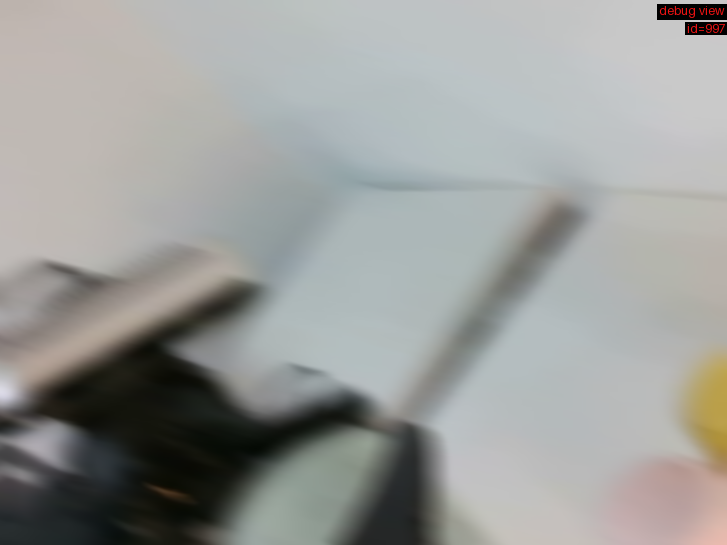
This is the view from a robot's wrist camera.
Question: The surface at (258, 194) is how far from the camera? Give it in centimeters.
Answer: Roughly 127.8 cm

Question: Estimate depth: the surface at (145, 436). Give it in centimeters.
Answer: Roughly 24.6 cm

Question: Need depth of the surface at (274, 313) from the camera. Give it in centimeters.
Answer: Roughly 120.7 cm

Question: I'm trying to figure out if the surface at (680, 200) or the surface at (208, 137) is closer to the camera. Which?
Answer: The surface at (680, 200)

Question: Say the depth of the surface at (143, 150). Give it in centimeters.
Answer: Roughly 117.4 cm

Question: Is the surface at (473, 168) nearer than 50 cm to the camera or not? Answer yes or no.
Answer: No

